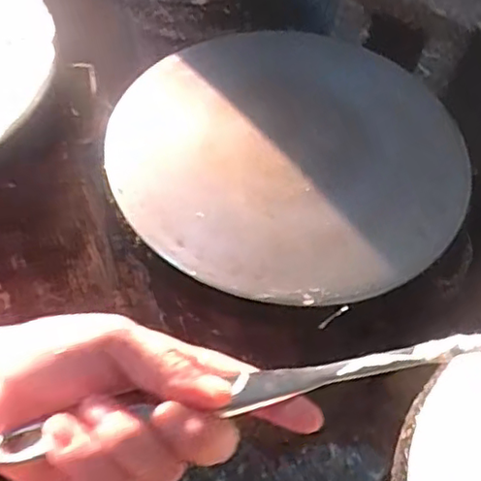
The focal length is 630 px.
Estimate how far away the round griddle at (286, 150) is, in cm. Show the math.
Opposite edges: (103, 166), (471, 166)
True span ≈ 38.8 cm
Span in the image = 471 − 103 = 368 px
Distance = focal length × true span / span in the image = 630 × 38.8 / 368 = 66.4 cm
